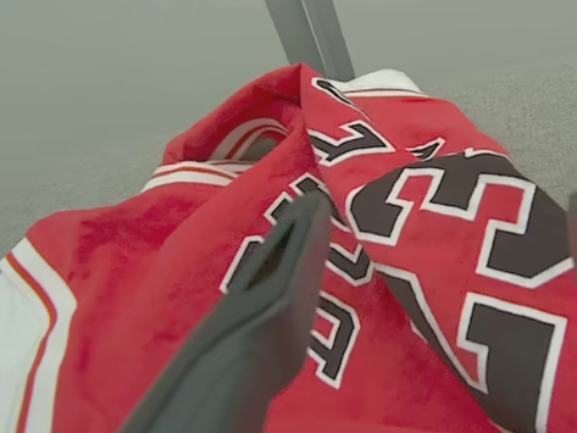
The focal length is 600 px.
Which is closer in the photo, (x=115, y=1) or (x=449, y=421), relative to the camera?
(x=449, y=421)

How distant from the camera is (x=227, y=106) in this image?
12.68 inches

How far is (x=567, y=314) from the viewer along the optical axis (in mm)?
158

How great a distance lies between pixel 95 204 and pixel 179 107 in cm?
44.3

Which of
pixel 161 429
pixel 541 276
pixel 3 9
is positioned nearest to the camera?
pixel 161 429

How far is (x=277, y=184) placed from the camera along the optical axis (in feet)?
0.86

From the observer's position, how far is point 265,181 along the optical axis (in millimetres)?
263

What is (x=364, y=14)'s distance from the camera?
673mm

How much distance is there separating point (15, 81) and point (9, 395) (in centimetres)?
66.8

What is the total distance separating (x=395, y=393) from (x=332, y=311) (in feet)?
0.15

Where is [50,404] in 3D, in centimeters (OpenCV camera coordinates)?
(-7.8, 6.3, 23.2)

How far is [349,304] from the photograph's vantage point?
0.23m

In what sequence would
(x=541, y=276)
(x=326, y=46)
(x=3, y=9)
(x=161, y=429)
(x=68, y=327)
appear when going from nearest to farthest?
(x=161, y=429)
(x=541, y=276)
(x=68, y=327)
(x=326, y=46)
(x=3, y=9)

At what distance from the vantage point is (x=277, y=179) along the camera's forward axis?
26.3cm

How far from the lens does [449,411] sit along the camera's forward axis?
0.18 meters

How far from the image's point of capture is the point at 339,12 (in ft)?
2.23

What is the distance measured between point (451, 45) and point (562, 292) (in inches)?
22.29

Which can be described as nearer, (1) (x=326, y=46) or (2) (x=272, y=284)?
(2) (x=272, y=284)

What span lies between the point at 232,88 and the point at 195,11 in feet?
0.34

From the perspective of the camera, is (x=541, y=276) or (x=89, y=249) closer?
(x=541, y=276)

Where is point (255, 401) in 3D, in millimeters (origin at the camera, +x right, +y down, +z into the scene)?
(-4, 24, 82)

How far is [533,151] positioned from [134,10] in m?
0.58

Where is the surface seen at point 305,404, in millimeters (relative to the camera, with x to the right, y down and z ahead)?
(7, 63, 211)
